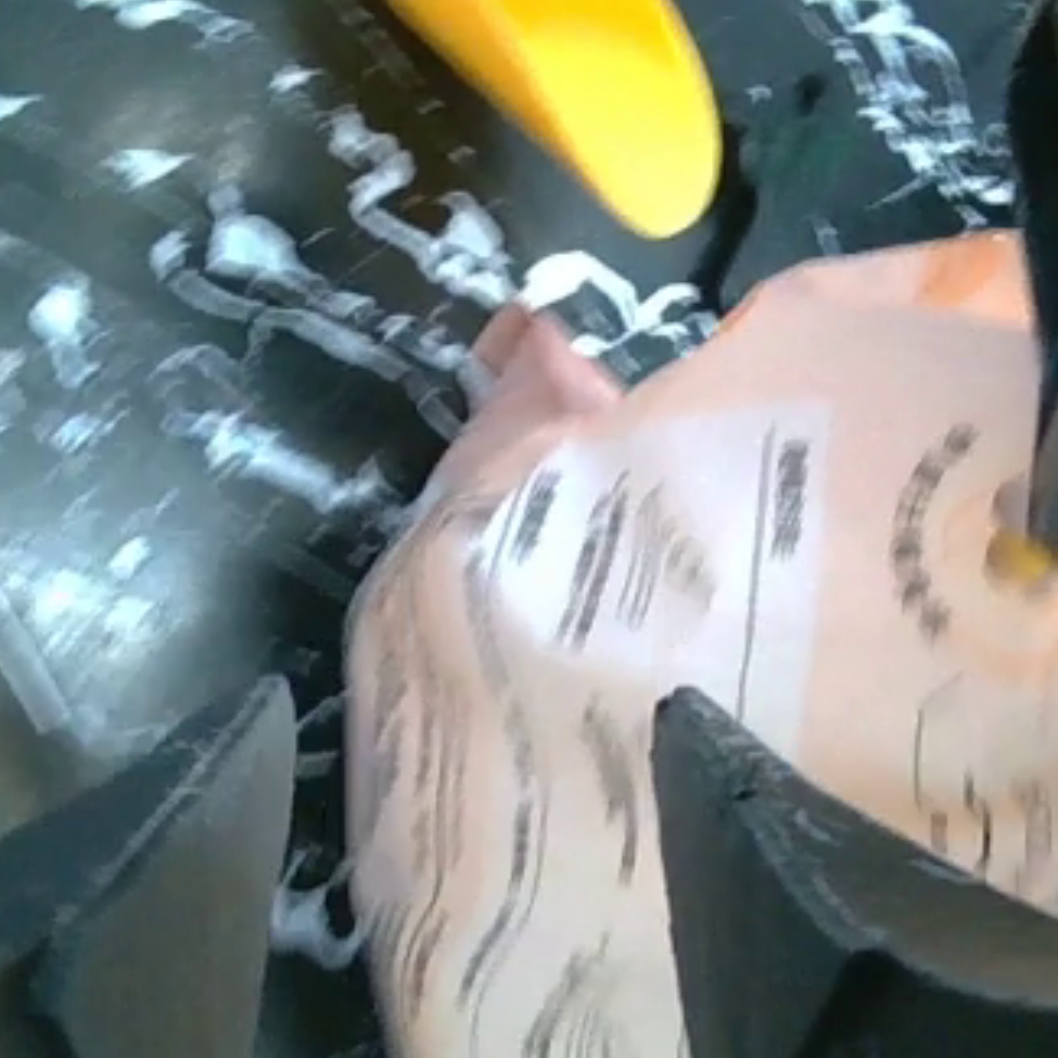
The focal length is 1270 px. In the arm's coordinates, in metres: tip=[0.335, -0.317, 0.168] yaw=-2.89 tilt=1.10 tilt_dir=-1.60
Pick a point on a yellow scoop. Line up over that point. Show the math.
Yellow scoop: pixel (620, 125)
Going straight down, the gripper lands at: (137, 731)
Gap right in the image ≈ 0.096 m
Gap up in the image ≈ 0.147 m
Image right, in the arm's axes = (cos(yaw), sin(yaw)) = (cos(-2.89), sin(-2.89)) = (-0.969, -0.249)
Image up, in the arm's axes = (-sin(yaw), cos(yaw)) = (0.249, -0.969)
Move = gap right × image right + gap up × image up = 0.096 × (-0.969, -0.249) + 0.147 × (0.249, -0.969) = (-0.056, -0.166) m
New position = tip + move = (0.335, -0.317) + (-0.056, -0.166) = (0.279, -0.483) m
Distance to move = √((-0.056)² + (-0.166)²) = 0.175 m
Lined up to begin with (within 0.02 m)? 0.175 ≥ 0.02, so no
